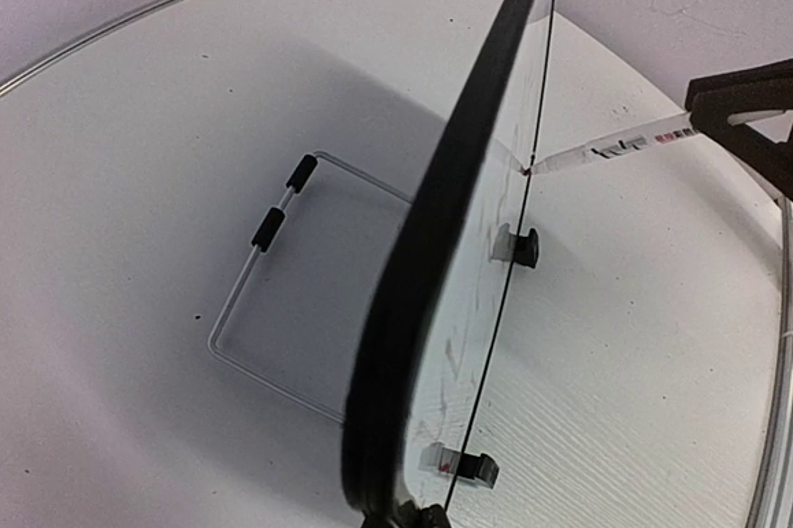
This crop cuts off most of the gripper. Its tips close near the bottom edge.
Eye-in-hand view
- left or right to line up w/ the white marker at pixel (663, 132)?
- Right
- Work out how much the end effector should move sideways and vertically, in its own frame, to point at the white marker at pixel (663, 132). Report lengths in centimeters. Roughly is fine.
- 11 cm right / 7 cm up
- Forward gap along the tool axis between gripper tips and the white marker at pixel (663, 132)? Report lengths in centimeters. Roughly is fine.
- 12 cm
